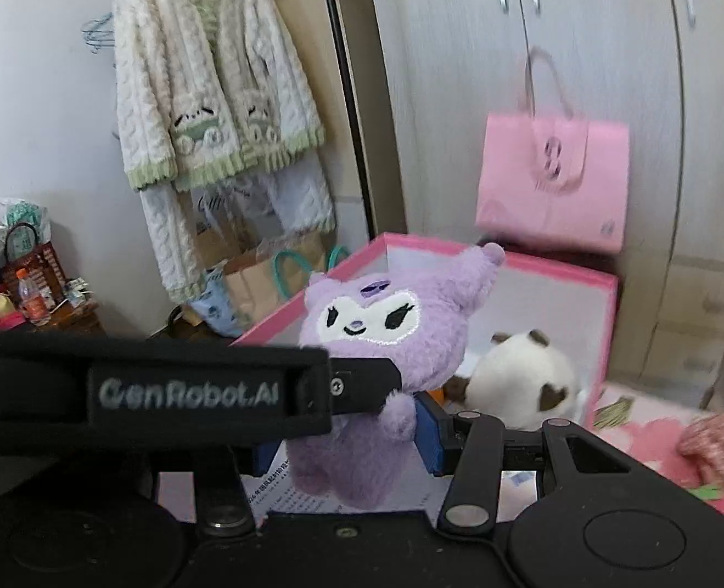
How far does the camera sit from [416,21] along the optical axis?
2.595ft

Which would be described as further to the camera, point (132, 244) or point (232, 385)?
point (132, 244)

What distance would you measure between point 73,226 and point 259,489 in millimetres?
1386

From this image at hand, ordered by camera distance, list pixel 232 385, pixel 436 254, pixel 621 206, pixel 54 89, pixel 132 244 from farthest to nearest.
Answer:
pixel 132 244 > pixel 54 89 > pixel 621 206 > pixel 436 254 > pixel 232 385

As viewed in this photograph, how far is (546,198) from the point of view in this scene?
29.25 inches

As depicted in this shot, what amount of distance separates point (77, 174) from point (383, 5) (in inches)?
45.17

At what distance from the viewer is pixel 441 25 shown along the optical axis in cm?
77.2

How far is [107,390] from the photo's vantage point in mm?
58

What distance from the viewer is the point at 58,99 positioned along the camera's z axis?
3.295ft

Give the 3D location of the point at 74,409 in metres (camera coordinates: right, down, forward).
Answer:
(-0.048, 0.019, 0.055)

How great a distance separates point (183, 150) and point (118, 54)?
31.3 cm

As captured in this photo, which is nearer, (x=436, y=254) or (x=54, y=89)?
(x=436, y=254)

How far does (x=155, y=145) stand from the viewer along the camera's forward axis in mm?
805

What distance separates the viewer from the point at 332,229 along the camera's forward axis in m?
1.345

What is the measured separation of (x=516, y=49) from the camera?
2.377ft

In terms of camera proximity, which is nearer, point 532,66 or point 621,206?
point 621,206

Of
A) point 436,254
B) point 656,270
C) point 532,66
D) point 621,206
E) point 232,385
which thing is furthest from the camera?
point 656,270

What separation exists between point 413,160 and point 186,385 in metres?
0.992

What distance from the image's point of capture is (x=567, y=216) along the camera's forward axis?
0.724m

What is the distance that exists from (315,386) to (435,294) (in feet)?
0.279

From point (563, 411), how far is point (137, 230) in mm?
1580

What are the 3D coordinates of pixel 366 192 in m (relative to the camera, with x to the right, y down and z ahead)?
(0.011, -0.214, 0.851)

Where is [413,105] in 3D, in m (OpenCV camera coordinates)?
(0.126, -0.456, 0.910)
